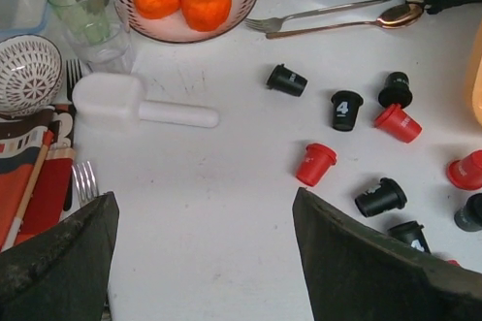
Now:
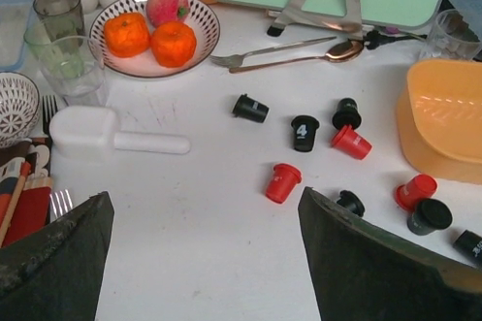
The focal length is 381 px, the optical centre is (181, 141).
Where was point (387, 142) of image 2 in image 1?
[441, 123]
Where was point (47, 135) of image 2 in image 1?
[70, 102]
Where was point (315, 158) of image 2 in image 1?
[355, 139]
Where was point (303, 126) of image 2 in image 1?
[344, 103]
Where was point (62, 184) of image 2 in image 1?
[85, 155]
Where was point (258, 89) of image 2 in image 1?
[297, 58]
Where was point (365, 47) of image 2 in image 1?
[425, 11]
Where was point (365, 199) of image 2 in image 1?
[408, 188]
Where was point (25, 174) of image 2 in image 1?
[48, 143]
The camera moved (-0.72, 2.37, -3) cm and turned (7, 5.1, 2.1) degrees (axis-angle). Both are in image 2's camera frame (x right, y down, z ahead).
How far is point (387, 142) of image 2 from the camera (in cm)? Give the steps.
In image 1: (441, 123)
Lens distortion: small
Corrected for the turn = (441, 123) rotated by (-7, -5.1, -2.1) degrees = (394, 161)
Parallax in y = 161 - 142 = 19 px
Pixels from centre = 161 - 141 = 20 px
Depth = (focal length · move down - pixels from centre · move ahead) / parallax = (381 · 2.37 - 20 · (-3)) / 19 = (902.97 - (-60)) / 19 = 962.97 / 19 = 50.7 cm
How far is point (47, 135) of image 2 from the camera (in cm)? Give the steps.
In image 1: (70, 102)
Lens distortion: small
Corrected for the turn = (70, 102) rotated by (-7, -5.1, -2.1) degrees = (32, 153)
Parallax in y = 153 - 135 = 18 px
Pixels from centre = 153 - 141 = 12 px
Depth = (focal length · move down - pixels from centre · move ahead) / parallax = (381 · 2.37 - 12 · (-3)) / 18 = (902.97 - (-36)) / 18 = 938.97 / 18 = 52.2 cm
